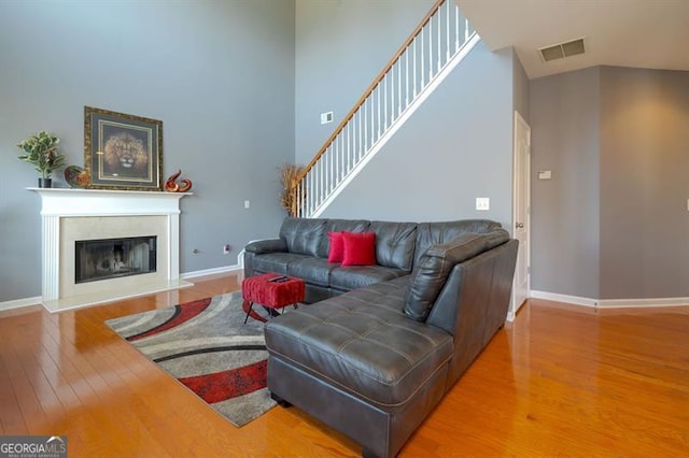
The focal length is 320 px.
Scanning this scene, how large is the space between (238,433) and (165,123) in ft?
15.1

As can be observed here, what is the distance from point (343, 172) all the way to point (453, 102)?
176cm

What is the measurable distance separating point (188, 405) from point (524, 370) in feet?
7.12

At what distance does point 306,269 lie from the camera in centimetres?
351

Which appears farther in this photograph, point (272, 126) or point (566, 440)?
point (272, 126)

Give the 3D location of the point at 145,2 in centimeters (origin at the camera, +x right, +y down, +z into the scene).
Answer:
(-277, -316, 447)

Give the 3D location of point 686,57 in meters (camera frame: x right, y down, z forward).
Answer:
(3.52, -1.77, 3.30)

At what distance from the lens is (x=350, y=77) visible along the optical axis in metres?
5.97

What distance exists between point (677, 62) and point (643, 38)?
973mm

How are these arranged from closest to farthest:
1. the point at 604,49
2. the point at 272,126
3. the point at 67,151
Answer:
the point at 604,49 < the point at 67,151 < the point at 272,126

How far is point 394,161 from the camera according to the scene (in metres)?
3.93

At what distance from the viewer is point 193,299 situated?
12.7 feet

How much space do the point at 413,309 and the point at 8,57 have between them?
4.91m

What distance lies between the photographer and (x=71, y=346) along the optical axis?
2561 millimetres

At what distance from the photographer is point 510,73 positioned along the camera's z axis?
3082 mm

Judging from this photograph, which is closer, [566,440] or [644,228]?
[566,440]

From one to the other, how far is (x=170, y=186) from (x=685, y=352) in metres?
5.93

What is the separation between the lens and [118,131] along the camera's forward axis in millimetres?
4289

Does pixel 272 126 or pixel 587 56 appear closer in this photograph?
pixel 587 56

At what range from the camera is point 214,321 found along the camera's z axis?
3.08m

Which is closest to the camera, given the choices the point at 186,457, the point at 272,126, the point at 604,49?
the point at 186,457

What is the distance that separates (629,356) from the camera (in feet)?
7.97

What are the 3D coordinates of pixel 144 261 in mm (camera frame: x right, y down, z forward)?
(-2938, 483, 4715)
